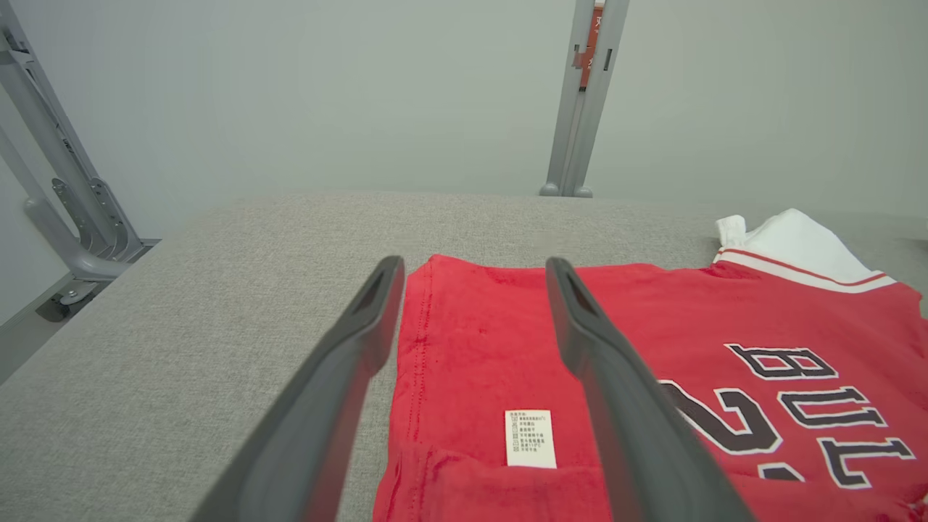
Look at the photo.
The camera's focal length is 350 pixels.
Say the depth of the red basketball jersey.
22.1 cm
